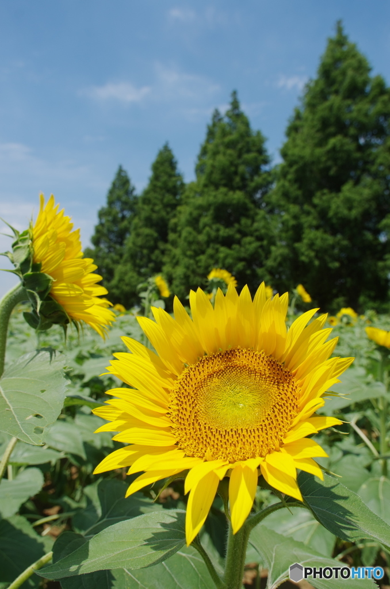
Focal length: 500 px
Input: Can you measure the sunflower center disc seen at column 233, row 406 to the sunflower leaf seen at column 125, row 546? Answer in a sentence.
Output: As the crow flies, the sunflower center disc seen at column 233, row 406 to the sunflower leaf seen at column 125, row 546 is 5.1 inches.
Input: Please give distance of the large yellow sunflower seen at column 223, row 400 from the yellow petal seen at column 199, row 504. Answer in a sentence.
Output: In the real scene, the large yellow sunflower seen at column 223, row 400 and the yellow petal seen at column 199, row 504 are separated by 4.0 inches, point to point.
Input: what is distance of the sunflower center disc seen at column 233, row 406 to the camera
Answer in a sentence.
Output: The sunflower center disc seen at column 233, row 406 sits 16.0 inches from the camera.
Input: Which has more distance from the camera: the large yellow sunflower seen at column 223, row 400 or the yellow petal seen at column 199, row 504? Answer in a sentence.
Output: Between the yellow petal seen at column 199, row 504 and the large yellow sunflower seen at column 223, row 400, the more distant from the lens is the large yellow sunflower.
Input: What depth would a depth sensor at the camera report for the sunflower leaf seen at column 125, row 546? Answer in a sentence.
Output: The distance between the lens and the sunflower leaf seen at column 125, row 546 is 13.7 inches.
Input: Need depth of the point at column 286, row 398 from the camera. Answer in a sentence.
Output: The point at column 286, row 398 appears at a camera distance of 15.6 inches.
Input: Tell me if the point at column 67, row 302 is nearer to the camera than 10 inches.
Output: no
